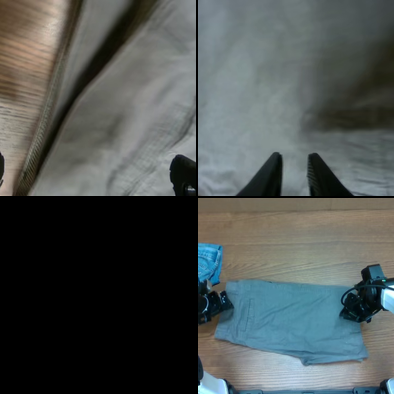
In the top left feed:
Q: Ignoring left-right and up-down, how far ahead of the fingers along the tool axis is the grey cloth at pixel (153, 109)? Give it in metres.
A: 0.065 metres
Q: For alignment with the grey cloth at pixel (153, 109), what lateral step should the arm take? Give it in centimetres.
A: Right by 5.8 centimetres
